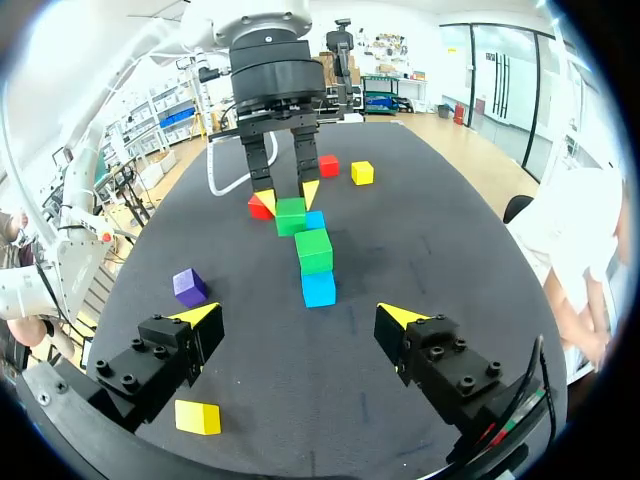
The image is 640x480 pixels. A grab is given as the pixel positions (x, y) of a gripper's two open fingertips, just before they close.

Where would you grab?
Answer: [[290, 274], [344, 267]]

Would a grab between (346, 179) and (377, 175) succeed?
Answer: Yes

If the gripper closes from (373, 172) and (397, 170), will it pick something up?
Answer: No

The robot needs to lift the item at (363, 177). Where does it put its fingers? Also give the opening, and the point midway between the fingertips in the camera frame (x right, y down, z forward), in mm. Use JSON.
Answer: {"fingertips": [[347, 178], [375, 175]], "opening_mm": 52, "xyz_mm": [98, -98, 355]}

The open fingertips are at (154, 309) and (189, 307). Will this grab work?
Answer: No

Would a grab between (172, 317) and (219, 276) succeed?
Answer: Yes

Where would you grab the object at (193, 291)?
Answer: [[173, 294], [216, 287]]

